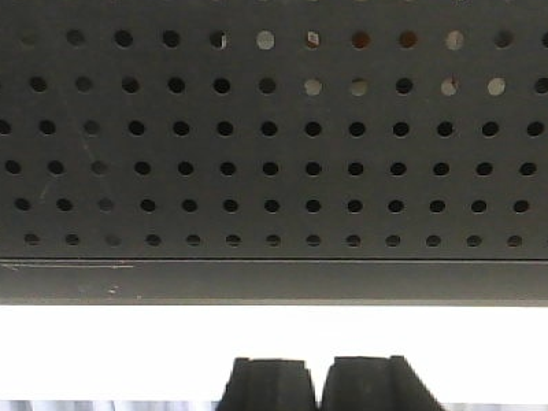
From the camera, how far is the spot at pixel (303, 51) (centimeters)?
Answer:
about 23.3 cm
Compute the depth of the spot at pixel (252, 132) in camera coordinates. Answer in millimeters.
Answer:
about 247 mm
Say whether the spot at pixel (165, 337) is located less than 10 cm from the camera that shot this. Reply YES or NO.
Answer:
NO
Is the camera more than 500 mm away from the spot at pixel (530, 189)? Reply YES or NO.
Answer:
NO
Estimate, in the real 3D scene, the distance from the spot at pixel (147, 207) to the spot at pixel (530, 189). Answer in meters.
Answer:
about 0.146 m
